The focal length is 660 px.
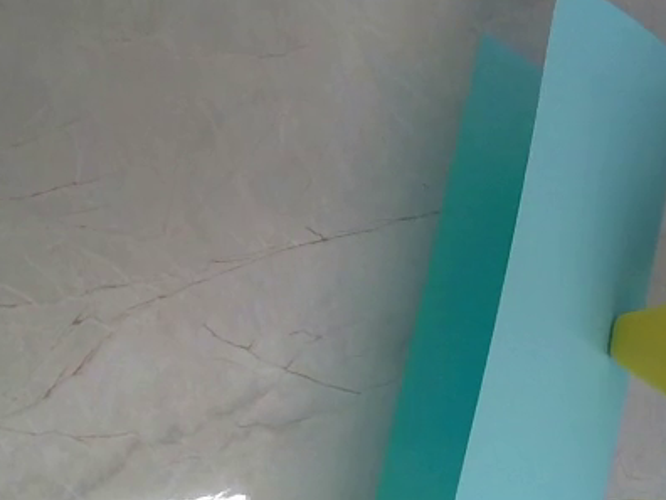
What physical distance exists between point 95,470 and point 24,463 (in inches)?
0.70

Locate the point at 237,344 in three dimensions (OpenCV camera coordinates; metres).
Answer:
(-0.026, 0.026, 0.180)

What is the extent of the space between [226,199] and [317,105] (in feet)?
0.131

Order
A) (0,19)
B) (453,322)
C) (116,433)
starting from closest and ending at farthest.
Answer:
(0,19) < (116,433) < (453,322)

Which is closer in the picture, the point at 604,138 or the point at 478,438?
the point at 478,438

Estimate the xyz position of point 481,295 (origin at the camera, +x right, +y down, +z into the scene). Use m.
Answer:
(0.052, 0.016, 0.242)

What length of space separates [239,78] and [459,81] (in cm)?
8.5

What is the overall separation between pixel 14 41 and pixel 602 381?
7.46 inches

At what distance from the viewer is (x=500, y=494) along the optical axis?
0.184 meters

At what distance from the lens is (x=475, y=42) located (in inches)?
9.11

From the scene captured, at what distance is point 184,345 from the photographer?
0.170 m

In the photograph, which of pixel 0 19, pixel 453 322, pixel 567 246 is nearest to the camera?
pixel 0 19

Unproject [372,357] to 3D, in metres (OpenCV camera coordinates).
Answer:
(0.012, 0.034, 0.212)

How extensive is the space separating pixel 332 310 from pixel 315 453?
44mm

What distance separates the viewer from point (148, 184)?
16.2 centimetres

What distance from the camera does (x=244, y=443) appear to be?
0.603ft

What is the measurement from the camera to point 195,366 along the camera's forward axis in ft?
0.566

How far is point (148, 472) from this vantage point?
0.165m

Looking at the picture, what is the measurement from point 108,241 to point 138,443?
2.07 inches

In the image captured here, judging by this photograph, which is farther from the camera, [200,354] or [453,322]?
[453,322]

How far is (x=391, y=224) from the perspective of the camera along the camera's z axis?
8.39 inches

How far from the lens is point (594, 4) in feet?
0.629

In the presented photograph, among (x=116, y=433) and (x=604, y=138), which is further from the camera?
(x=604, y=138)
